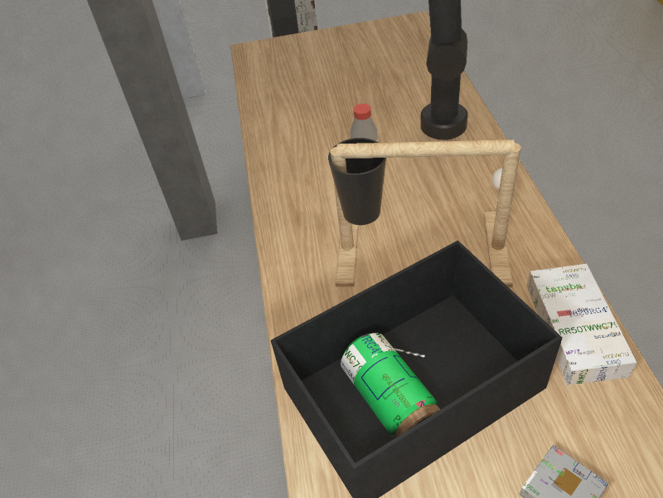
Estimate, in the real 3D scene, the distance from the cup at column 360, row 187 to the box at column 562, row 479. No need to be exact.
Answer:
I get 456 mm.
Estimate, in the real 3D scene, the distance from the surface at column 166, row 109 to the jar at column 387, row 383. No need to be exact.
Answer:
I get 1340 mm.
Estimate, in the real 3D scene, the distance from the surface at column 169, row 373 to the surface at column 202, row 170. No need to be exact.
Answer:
I get 721 mm.
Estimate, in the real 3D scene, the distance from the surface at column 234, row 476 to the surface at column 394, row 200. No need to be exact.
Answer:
I get 931 mm.
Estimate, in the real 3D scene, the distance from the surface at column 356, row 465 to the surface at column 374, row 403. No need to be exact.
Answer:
I get 130 mm.
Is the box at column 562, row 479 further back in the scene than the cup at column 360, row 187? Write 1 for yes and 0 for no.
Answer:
0
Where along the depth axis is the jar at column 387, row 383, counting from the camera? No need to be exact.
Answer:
It's about 778 mm away.
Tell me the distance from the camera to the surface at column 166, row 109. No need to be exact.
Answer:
Depth: 1843 mm.
